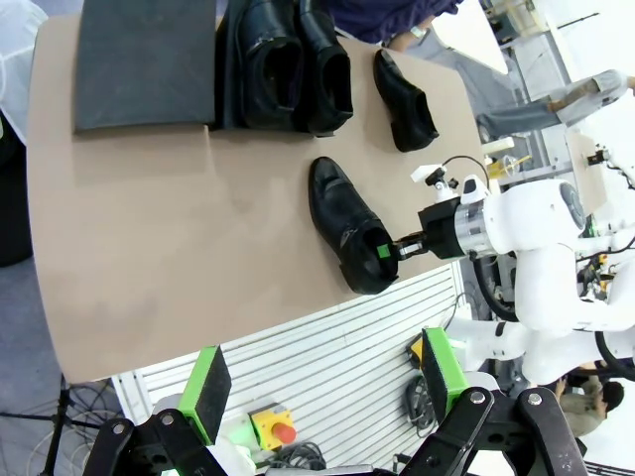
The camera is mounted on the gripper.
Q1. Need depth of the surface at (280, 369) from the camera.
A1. Depth: 752 millimetres.

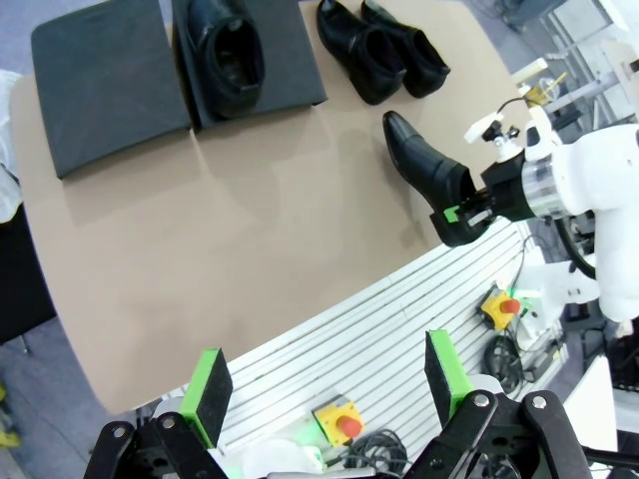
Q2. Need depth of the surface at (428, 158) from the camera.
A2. Depth: 583 millimetres.

